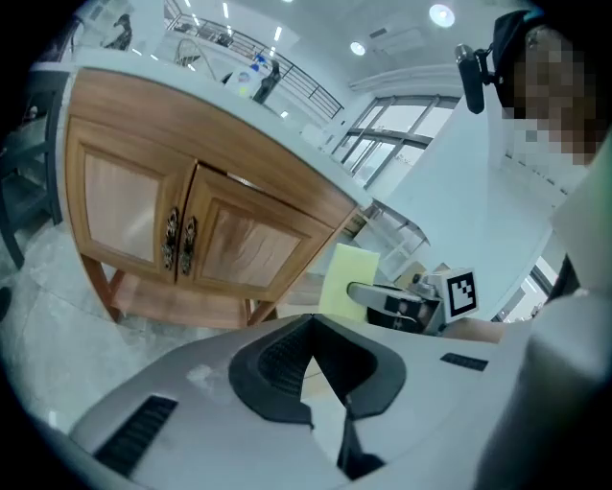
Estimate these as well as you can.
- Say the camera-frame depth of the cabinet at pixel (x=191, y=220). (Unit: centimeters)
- Its depth is about 19.4 centimetres.
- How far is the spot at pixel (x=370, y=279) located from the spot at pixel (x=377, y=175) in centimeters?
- approx 356.9 centimetres
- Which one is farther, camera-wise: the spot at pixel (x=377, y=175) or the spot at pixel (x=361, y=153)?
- Farther: the spot at pixel (x=361, y=153)
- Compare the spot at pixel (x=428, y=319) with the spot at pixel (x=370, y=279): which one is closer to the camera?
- The spot at pixel (x=428, y=319) is the nearer one.
